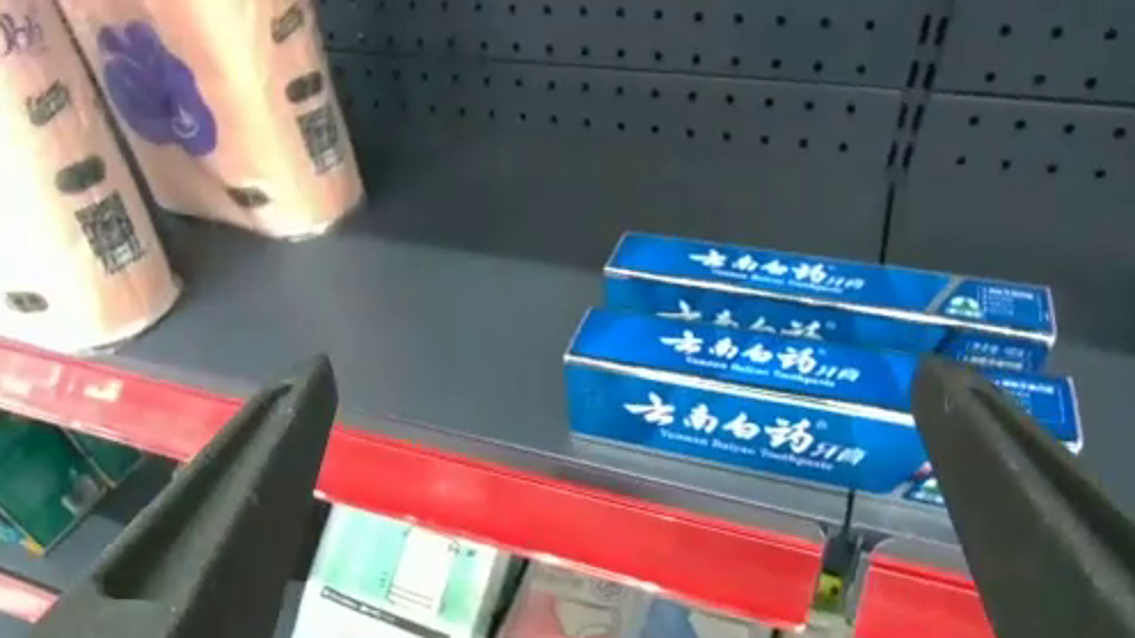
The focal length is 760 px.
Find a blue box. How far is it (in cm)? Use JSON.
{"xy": [799, 296], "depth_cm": 30.8}
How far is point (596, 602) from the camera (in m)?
0.672
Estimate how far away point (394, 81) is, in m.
0.531
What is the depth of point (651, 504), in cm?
29.5
